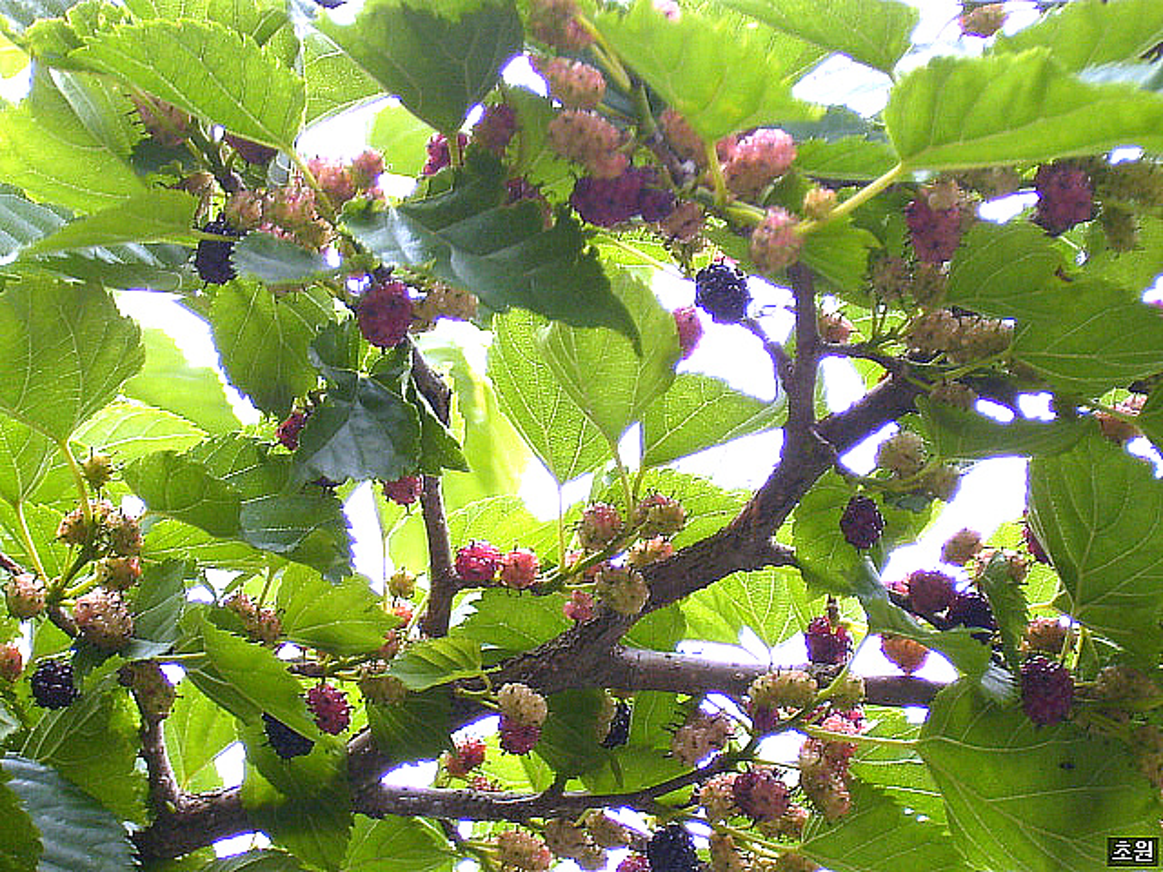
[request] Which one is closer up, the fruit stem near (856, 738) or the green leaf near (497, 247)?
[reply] The green leaf is closer.
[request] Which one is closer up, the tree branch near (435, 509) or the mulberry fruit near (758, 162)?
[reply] The mulberry fruit is closer.
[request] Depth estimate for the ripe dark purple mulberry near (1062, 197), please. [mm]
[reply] The depth is 455 mm.
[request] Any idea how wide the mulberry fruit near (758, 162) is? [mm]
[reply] About 12 mm across.
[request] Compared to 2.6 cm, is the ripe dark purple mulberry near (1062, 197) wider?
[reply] No.
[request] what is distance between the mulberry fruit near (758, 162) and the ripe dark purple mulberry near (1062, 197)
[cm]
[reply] approx 7.9 cm
